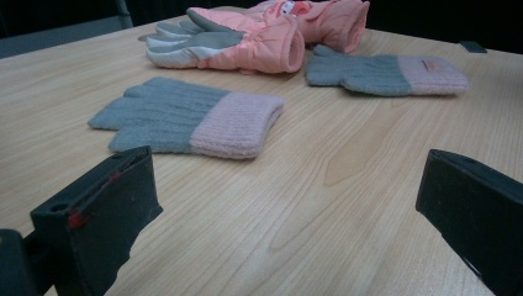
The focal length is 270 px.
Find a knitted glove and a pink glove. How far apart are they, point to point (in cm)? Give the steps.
Knitted glove: pixel (177, 116), depth: about 22.5 cm
Pink glove: pixel (331, 20), depth: about 33.4 cm
Gap across the image: about 20.7 cm
Depth gap = 33.4 - 22.5 = 10.9 cm
Distance = sqrt(gap across the image^2 + depth gap^2) = sqrt(20.7^2 + 10.9^2) = 23.4 cm
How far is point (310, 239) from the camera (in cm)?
14.3
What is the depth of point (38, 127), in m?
0.234
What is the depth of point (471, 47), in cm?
38.4
